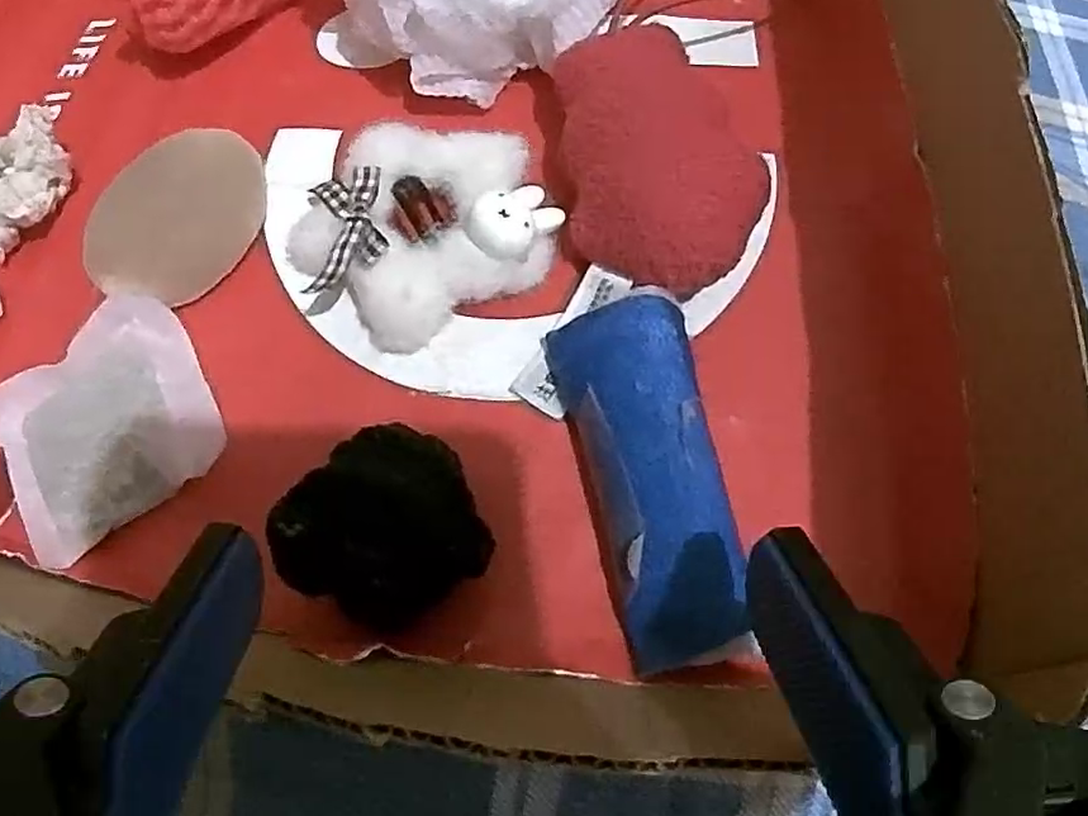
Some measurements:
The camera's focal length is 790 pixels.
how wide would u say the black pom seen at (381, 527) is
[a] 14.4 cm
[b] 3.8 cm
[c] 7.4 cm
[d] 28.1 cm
[b]
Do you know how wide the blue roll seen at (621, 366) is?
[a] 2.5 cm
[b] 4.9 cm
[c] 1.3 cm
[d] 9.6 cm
[a]
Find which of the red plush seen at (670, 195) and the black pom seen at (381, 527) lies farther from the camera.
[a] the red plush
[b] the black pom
[a]
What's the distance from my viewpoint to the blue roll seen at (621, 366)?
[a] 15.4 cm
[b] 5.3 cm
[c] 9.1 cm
[a]
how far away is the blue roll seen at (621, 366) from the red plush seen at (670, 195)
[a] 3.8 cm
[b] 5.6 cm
[a]
